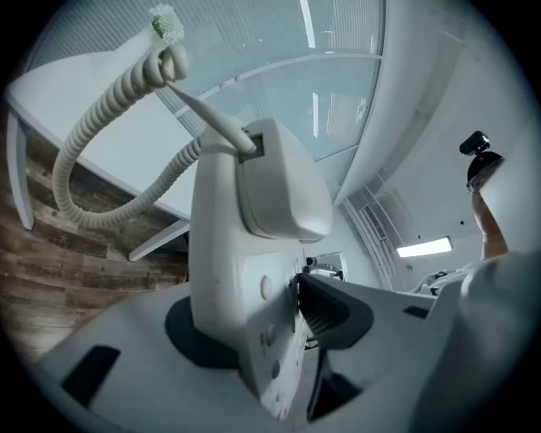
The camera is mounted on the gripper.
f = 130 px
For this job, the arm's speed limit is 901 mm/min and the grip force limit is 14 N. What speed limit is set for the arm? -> 901 mm/min
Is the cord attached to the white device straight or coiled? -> Coiled
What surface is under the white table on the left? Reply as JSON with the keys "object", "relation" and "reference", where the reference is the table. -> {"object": "brown wood-look floor", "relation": "under", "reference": "white table"}
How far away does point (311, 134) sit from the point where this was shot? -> 1.06 m.
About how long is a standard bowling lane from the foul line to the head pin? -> A standard bowling lane is about 18.3 metres (60 feet) from the foul line to the head pin.
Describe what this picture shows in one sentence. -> A fisheye view of a room shows a white plastic device with a curly cord close to the gripper, with a white table on the left and a person's raised arm on the right.
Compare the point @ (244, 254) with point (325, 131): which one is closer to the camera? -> The point @ (244, 254).
